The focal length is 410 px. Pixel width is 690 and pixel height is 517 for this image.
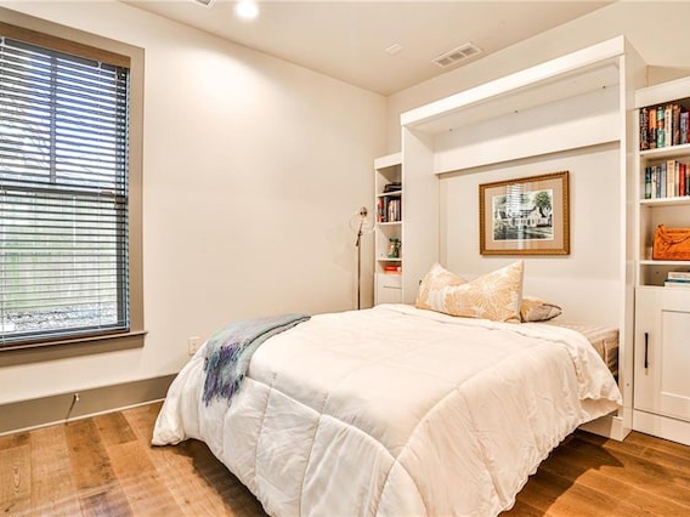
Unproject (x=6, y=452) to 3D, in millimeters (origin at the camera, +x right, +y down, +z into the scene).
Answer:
(-1851, 1061, 2265)

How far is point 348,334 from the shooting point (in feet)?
7.10

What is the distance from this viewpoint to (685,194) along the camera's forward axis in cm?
231

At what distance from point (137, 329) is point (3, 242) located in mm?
948

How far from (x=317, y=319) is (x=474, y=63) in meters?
2.76

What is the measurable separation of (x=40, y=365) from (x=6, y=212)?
967 millimetres

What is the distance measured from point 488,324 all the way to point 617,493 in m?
0.95

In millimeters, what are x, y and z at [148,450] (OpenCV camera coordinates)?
(-1071, 1052, 2247)

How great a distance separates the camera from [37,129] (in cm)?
259

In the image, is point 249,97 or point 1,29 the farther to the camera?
point 249,97

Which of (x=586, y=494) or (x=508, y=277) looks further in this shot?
(x=508, y=277)

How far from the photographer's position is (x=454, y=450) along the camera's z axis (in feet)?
4.28

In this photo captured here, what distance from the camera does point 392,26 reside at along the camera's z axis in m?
3.12

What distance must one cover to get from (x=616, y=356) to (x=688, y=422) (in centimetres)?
48

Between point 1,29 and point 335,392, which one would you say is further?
point 1,29

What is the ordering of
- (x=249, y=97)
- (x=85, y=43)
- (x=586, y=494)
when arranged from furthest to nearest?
(x=249, y=97), (x=85, y=43), (x=586, y=494)

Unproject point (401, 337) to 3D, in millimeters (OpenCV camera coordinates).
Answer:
(288, 404, 2063)

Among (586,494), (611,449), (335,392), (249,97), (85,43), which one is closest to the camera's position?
(335,392)

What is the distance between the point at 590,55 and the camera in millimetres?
2417

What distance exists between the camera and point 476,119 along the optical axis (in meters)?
3.43

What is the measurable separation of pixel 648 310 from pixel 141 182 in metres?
3.39

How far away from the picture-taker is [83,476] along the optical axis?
6.57ft

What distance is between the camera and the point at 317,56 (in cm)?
360
